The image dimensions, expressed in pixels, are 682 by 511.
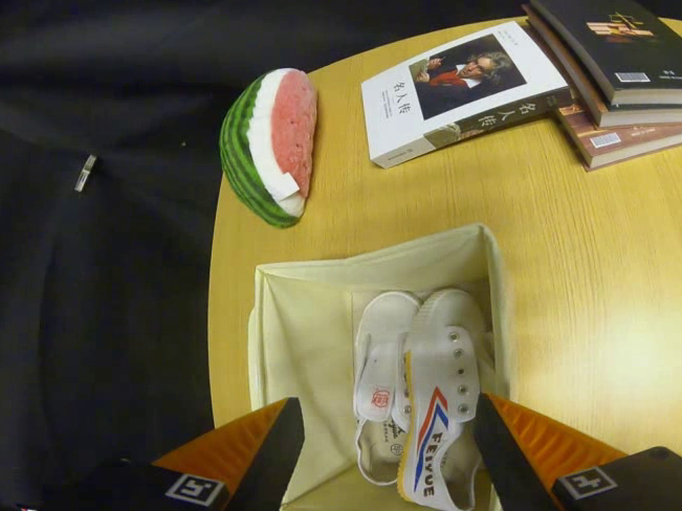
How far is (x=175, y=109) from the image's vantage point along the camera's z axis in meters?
0.708

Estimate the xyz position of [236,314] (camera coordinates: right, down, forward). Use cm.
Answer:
(-18.2, 11.3, 56.6)

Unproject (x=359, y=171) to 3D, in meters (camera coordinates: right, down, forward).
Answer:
(0.024, -0.139, 0.480)

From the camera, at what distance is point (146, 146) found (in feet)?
2.603

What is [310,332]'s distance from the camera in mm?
348

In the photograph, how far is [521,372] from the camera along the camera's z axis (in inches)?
11.96

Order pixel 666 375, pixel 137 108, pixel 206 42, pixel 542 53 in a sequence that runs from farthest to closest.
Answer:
pixel 137 108
pixel 206 42
pixel 542 53
pixel 666 375

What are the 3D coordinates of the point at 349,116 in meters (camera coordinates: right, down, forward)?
(0.007, -0.261, 0.522)

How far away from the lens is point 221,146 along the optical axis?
495 mm

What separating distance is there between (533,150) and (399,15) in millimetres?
453

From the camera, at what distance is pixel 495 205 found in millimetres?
361

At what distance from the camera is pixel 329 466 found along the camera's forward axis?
1.019 feet

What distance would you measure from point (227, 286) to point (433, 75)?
1.656 ft

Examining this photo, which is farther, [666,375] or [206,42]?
[206,42]

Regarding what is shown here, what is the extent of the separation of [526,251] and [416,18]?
0.577 metres

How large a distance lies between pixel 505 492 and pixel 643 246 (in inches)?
12.89

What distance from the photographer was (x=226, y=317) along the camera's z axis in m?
0.579

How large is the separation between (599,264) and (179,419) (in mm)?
978

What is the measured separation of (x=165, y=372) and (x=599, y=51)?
108.5cm

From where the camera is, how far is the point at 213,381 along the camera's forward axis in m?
0.578

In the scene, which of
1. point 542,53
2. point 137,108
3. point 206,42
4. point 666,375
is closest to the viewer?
point 666,375

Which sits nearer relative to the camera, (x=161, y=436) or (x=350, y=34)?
(x=350, y=34)

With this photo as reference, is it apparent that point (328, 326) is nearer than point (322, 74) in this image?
Yes
